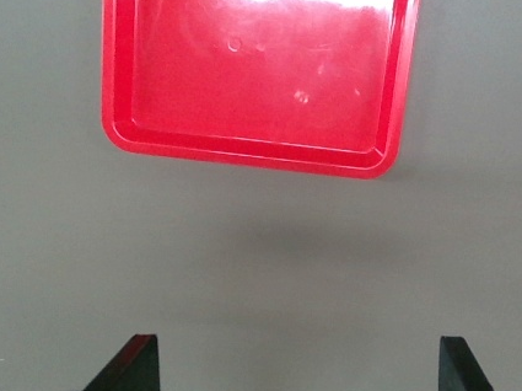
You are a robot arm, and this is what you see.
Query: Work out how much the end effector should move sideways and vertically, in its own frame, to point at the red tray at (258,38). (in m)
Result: Move 0.071 m to the left and 0.172 m up.
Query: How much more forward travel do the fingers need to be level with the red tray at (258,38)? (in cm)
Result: It's 38.6 cm.
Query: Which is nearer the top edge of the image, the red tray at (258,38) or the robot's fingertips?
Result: The red tray at (258,38) is nearer the top of the image than the robot's fingertips.
